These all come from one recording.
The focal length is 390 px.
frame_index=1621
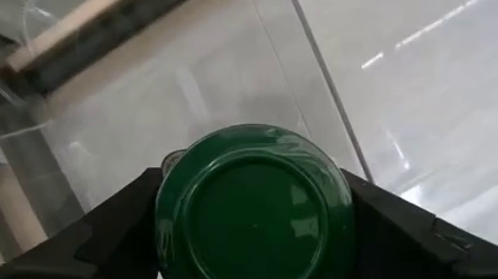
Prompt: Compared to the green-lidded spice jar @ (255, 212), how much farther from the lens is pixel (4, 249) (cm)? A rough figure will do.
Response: 18 cm.

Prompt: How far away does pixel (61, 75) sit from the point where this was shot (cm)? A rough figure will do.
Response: 26 cm.

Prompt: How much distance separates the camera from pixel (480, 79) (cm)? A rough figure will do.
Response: 25 cm.

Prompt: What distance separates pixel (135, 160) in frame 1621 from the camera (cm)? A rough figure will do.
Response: 26 cm.

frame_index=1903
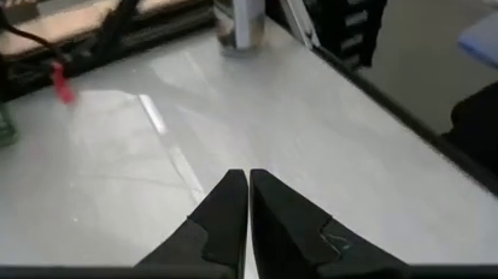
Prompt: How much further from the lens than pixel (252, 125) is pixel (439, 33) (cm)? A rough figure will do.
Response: 150 cm.

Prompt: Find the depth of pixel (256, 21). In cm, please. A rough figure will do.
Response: 44 cm.

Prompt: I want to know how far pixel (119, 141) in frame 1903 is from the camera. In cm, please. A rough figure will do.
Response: 38 cm.

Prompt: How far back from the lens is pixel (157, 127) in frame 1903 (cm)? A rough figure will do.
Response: 39 cm.

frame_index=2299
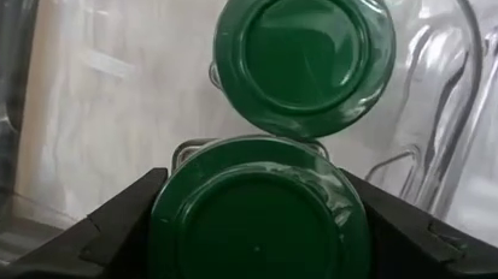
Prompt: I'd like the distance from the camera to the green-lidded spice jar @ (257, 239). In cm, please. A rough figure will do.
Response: 8 cm.

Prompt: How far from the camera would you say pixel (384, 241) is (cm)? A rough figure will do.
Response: 8 cm.

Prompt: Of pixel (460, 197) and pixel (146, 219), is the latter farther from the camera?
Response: No.

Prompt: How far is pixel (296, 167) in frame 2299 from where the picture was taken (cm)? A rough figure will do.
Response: 8 cm.

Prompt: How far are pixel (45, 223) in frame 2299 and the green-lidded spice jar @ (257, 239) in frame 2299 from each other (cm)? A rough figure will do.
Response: 22 cm.

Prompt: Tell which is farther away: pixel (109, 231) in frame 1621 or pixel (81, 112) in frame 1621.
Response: Pixel (81, 112) in frame 1621.

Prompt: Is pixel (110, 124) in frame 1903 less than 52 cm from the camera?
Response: Yes.

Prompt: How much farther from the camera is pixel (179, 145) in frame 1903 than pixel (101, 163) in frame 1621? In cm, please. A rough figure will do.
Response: 11 cm.

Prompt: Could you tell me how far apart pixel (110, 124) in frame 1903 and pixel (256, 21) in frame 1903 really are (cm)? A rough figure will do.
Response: 20 cm.

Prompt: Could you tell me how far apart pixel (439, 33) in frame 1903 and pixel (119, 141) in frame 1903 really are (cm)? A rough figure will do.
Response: 189 cm.

